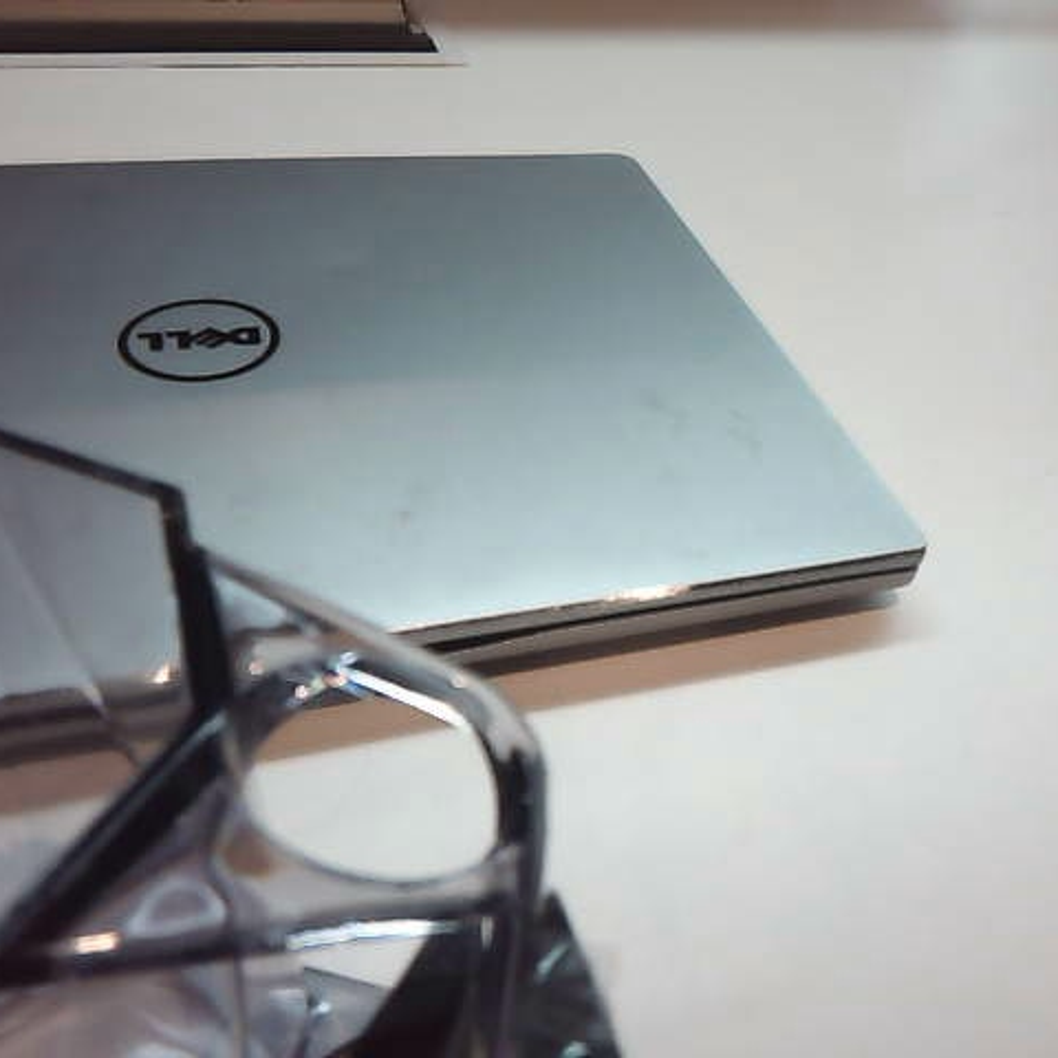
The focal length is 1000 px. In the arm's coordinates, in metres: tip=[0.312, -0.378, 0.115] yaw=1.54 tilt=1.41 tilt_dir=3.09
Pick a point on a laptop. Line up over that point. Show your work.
Laptop: at (435, 375)
Spot straight below the gripper: below the picture
Offset right in the picture: about -0.034 m
Offset up in the picture: about 0.184 m
Picture right, in the arm's axes = (cos(yaw), sin(yaw)) = (cos(1.54), sin(1.54)) = (0.031, 1.000)
Picture up, in the arm's axes = (-sin(yaw), cos(yaw)) = (-1.000, 0.031)
Move = offset right * picture right + offset up * picture up = -0.034 * (0.031, 1.000) + 0.184 * (-1.000, 0.031) = (-0.185, -0.028) m
Goal = tip + move = (0.312, -0.378) + (-0.185, -0.028) = (0.127, -0.406) m
Distance to move = sqrt((-0.185)^2 + (-0.028)^2) = 0.187 m
Lined up already (within 0.02 m)? 0.187 >= 0.02, so no
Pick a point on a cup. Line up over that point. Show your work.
Cup: at (148, 730)
Spot straight below the gripper: below the picture
Offset right in the picture: about -0.074 m
Offset up in the picture: about 0.080 m
Picture right, in the arm's axes = (cos(yaw), sin(yaw)) = (cos(1.54), sin(1.54)) = (0.031, 1.000)
Picture up, in the arm's axes = (-sin(yaw), cos(yaw)) = (-1.000, 0.031)
Move = offset right * picture right + offset up * picture up = -0.074 * (0.031, 1.000) + 0.080 * (-1.000, 0.031) = (-0.082, -0.072) m
Goal = tip + move = (0.312, -0.378) + (-0.082, -0.072) = (0.230, -0.450) m
Distance to move = sqrt((-0.082)^2 + (-0.072)^2) = 0.109 m
Lined up already (within 0.02 m)? 0.109 >= 0.02, so no
